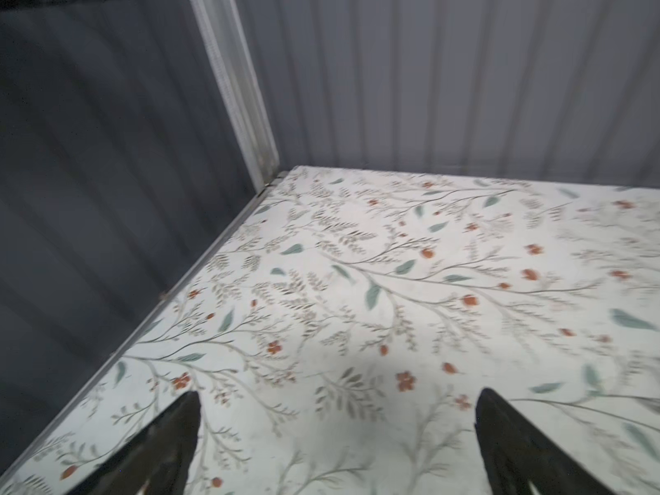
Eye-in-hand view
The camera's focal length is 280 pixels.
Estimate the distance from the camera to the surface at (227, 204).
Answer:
0.524 m
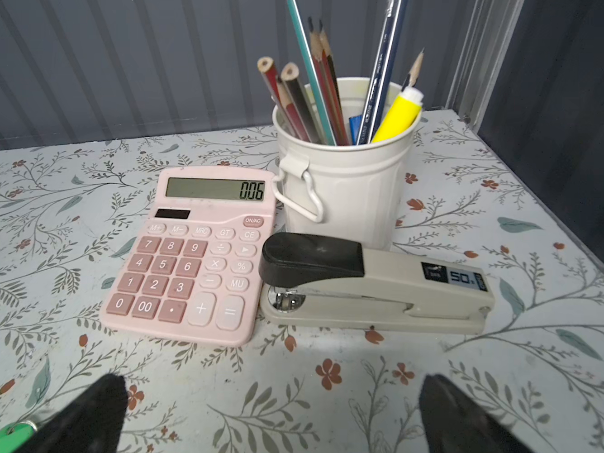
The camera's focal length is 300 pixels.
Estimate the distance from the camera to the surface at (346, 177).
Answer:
0.176 m
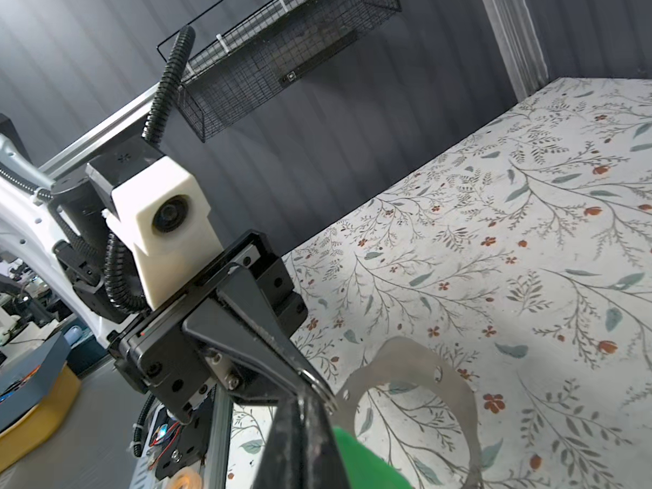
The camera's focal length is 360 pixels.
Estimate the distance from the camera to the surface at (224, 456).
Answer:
0.424 m
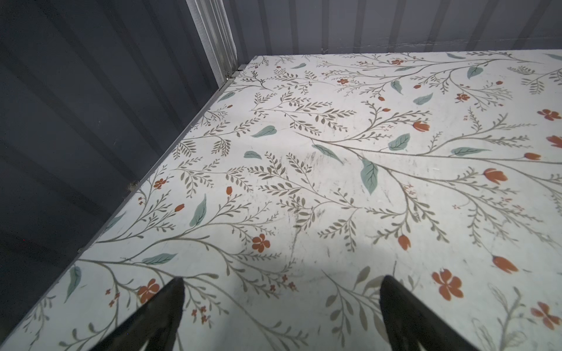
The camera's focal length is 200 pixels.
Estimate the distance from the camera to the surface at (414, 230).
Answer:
0.148 m
